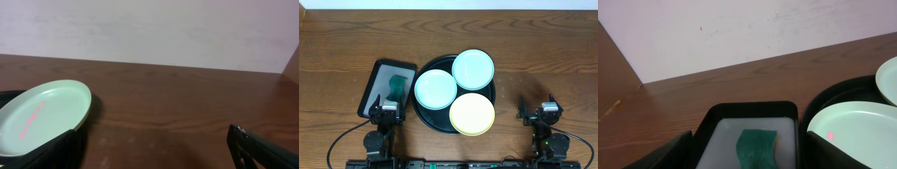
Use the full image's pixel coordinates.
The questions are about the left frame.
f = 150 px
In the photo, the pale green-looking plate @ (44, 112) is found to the left of the gripper.
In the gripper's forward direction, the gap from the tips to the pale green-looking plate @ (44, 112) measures 19.2 cm.
